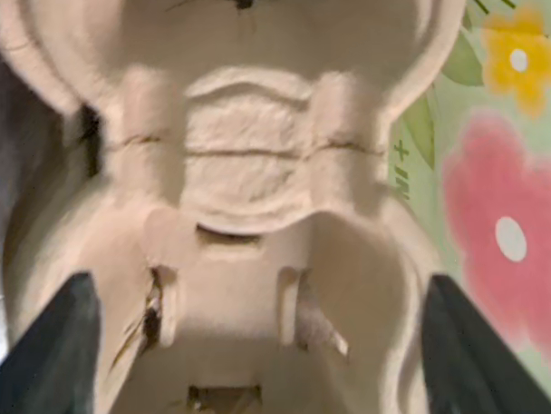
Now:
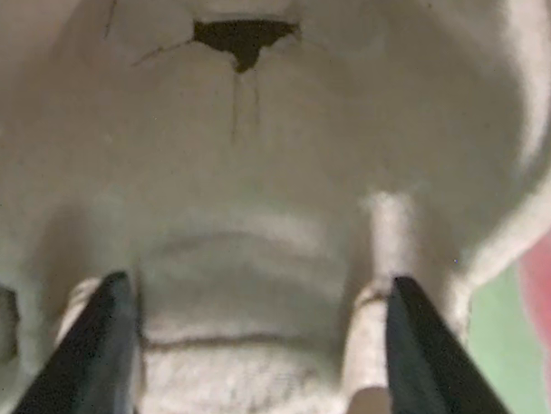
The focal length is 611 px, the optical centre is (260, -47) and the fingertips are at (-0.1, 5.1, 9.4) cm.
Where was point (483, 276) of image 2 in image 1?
[396, 110]
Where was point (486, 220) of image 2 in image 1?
[396, 73]
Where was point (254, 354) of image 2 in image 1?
[254, 161]
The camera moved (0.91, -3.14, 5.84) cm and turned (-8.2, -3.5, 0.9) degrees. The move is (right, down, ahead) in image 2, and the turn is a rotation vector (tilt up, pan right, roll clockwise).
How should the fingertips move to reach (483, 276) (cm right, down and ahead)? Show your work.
In image 1: (396, 110)
Lens distortion: small
Without the rotation = (396, 110) rotated by (8.2, 3.5, -0.9) degrees = (434, 19)
Parallax in y = 19 − 276 = -257 px
Pixels from centre = 19 − (-47) = 66 px
Depth = (focal length × move down − pixels from centre × move ahead) / parallax = (611 × (-3.14) − 66 × 5.84) / (-257) = (-1918.54 − 385.44) / (-257) = -2303.98 / (-257) = 9.0 cm
Right of the camera ≈ 3.3 cm
Down from the camera ≈ 4.4 cm
Offset = (right, down, depth) − fingertips = (3.3, 4.4, 9.0) − (-0.1, 5.1, 9.4) = (3.4, -0.7, -0.4) cm
If I closed now, would that point be between the fingertips? maybe
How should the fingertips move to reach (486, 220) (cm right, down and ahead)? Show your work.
In image 1: (396, 73)
Lens distortion: small
Without the rotation = (396, 73) rotated by (8.2, 3.5, -0.9) degrees = (434, -17)
Parallax in y = -17 − 220 = -237 px
Pixels from centre = -17 − (-47) = 30 px
Depth = (focal length × move down − pixels from centre × move ahead) / parallax = (611 × (-3.14) − 30 × 5.84) / (-237) = (-1918.54 − 175.2) / (-237) = -2093.74 / (-237) = 8.8 cm
Right of the camera ≈ 3.3 cm
Down from the camera ≈ 3.6 cm
Offset = (right, down, depth) − fingertips = (3.3, 3.6, 8.8) − (-0.1, 5.1, 9.4) = (3.4, -1.5, -0.6) cm
If I closed now, would that point be between the fingertips? maybe
